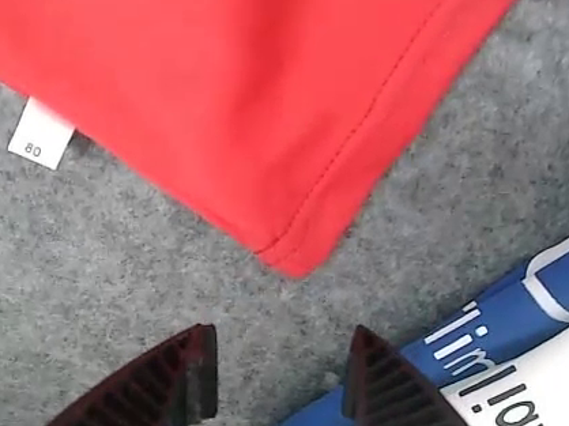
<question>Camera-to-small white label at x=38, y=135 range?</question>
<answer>18.3 centimetres.</answer>
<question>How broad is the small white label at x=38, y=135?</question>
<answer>1.5 centimetres.</answer>
